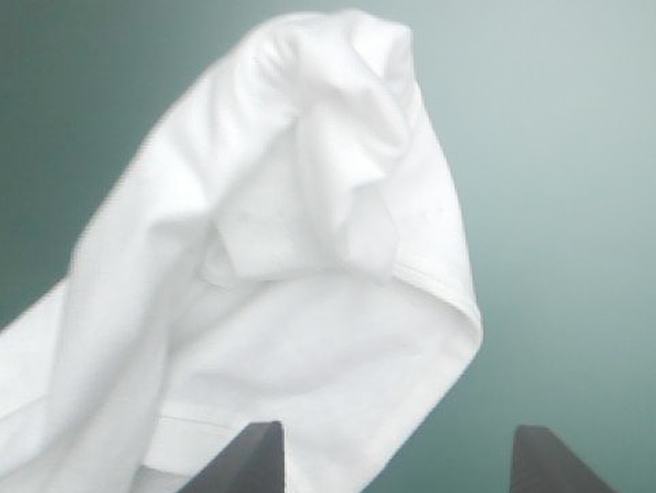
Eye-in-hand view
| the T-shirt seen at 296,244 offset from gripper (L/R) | 3.1 cm left |
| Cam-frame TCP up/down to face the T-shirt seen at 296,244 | up |
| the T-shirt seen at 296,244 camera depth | 20.6 cm |
